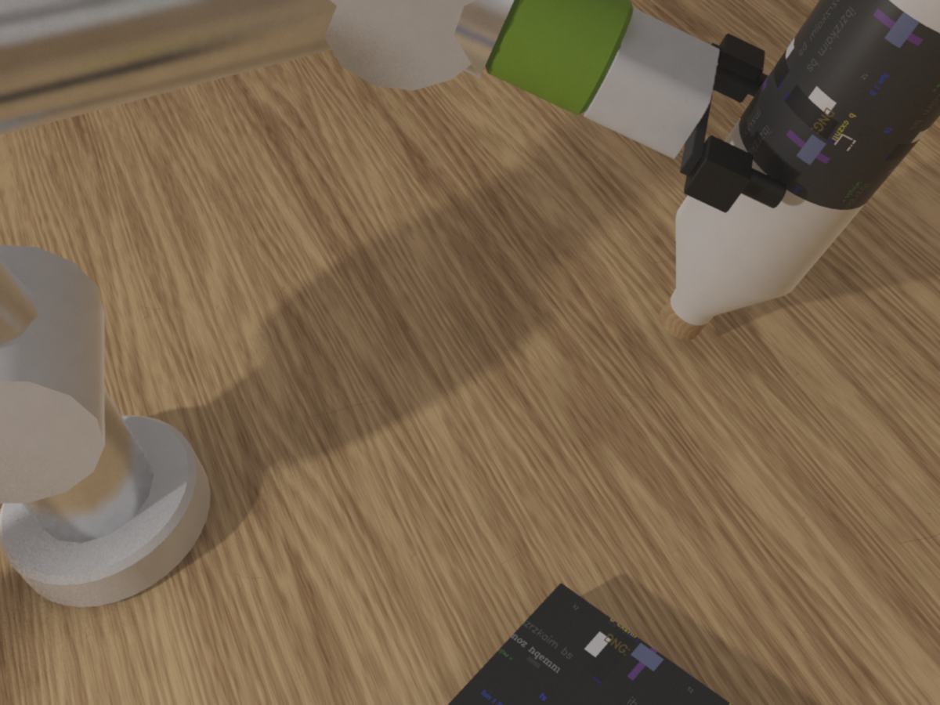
Operator: Work out how much farther the surface at x=189, y=461 lies from the camera than the surface at x=34, y=446 does. Use centimeters. Roughly is fine.
Robot: 12 centimetres.
Operator: Judging by depth only, is the surface at x=784, y=215 nearer to the viewer than the surface at x=56, y=4? (Y/N)
Robot: N.
Operator: Checking: how far is the bottle seen at x=814, y=146 from my camera right now? Use centimeters. Roughly is fine.
Robot: 60 centimetres.
Operator: does the camera sit more than 200 centimetres from the surface at x=177, y=438
(Y/N)
Robot: N.
Operator: Given 100 centimetres, is the surface at x=511, y=670 nearer the camera than that? (Y/N)
Robot: Y.
Operator: For this image, determine the depth of the surface at x=799, y=224. Use centimeters. Roughly is fine.
Robot: 64 centimetres.
Operator: What's the length of the vector from the bottle seen at x=814, y=146 to the surface at x=511, y=670? Use centimeters. Roughly is fine.
Robot: 33 centimetres.
